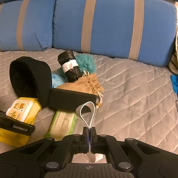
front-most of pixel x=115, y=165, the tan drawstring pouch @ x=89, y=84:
pixel x=115, y=165
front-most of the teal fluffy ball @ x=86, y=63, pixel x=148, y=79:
the teal fluffy ball @ x=86, y=63
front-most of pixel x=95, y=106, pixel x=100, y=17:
pixel x=95, y=106
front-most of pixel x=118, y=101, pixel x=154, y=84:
pixel x=118, y=101
